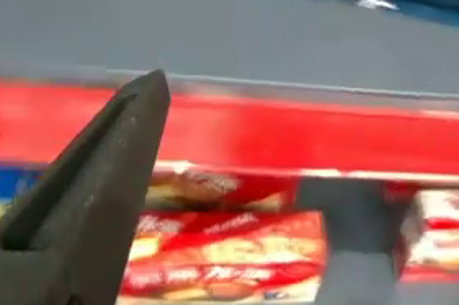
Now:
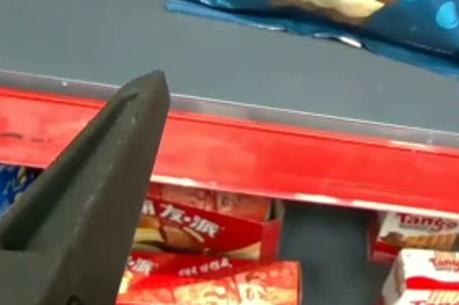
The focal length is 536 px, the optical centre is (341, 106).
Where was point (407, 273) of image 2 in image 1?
[426, 214]
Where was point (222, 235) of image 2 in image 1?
[243, 187]
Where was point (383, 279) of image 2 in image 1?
[401, 217]
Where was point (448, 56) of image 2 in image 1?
out of view
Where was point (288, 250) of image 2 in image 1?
[306, 194]
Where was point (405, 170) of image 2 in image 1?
[442, 137]
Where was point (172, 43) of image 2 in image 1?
[188, 18]
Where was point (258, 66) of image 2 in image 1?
[282, 37]
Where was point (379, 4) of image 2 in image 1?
out of view
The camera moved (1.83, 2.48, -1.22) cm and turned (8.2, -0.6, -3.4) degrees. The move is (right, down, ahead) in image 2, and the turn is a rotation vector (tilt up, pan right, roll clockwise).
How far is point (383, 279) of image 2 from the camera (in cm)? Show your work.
Match in image 1: (401, 217)
Lens distortion: small
Without the rotation = (401, 217) rotated by (-8.2, 0.6, 3.4) degrees = (400, 304)
Disparity in y = 304 - 279 = 25 px
Pixels from centre = 304 - 106 = 198 px
Depth = (focal length × move down - pixels from centre × move ahead) / disparity = (536 × 2.48 - 198 × (-1.22)) / 25 = (1329.28 - (-241.56)) / 25 = 1570.84 / 25 = 62.8 cm
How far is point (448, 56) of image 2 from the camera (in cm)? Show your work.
Match in image 1: out of view, so can't triangulate
Depth ≈ 31.6 cm
